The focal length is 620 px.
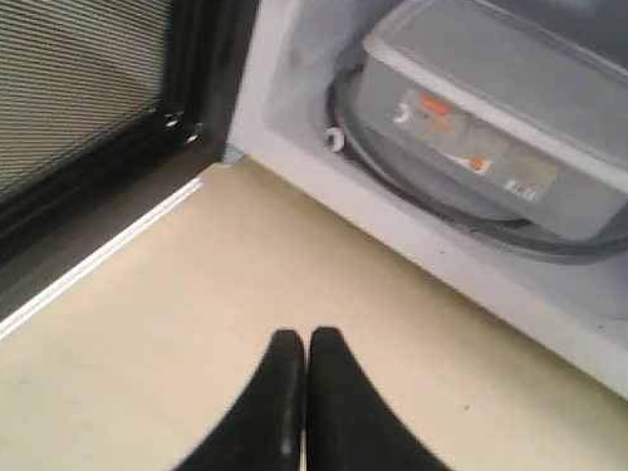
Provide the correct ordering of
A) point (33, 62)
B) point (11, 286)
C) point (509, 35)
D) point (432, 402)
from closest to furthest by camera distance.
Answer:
point (33, 62) → point (11, 286) → point (432, 402) → point (509, 35)

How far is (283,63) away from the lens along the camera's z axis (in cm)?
37.5

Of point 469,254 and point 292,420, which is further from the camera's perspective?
point 469,254

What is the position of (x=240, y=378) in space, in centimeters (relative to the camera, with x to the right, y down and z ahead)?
(-3.9, 7.5, 32.9)

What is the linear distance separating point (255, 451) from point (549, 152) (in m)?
0.310

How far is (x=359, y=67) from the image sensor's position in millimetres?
441

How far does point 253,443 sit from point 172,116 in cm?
28.8

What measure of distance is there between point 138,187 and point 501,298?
22.2 cm

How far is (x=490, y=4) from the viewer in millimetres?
452

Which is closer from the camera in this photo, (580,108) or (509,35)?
(580,108)

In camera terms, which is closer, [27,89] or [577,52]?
[27,89]

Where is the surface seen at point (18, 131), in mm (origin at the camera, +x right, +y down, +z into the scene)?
(-118, -42, 248)

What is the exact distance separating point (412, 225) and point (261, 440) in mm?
310

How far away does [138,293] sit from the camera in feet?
1.131

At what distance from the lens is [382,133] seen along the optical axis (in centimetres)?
40.4

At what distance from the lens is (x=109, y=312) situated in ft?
1.088

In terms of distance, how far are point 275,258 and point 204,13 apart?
15.6 centimetres

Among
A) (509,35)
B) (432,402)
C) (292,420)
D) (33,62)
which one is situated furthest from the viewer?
(509,35)

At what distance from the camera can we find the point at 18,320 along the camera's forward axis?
0.305 meters

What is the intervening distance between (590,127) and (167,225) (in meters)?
0.259

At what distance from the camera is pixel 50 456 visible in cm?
27.8

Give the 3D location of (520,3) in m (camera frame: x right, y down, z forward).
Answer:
(0.175, -0.197, 0.520)

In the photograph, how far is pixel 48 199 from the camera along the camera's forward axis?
288 mm
